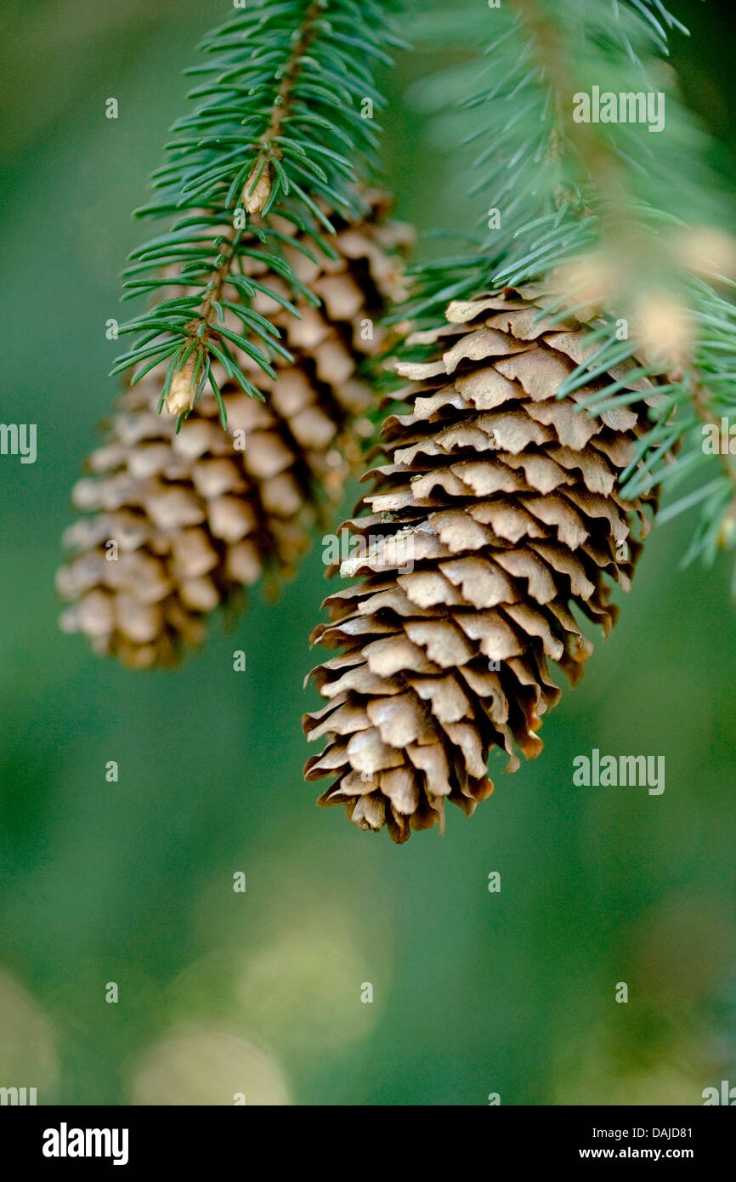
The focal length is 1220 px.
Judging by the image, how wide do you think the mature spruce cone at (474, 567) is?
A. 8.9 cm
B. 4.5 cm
B. 4.5 cm
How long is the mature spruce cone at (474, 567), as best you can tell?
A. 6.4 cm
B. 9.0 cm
B. 9.0 cm
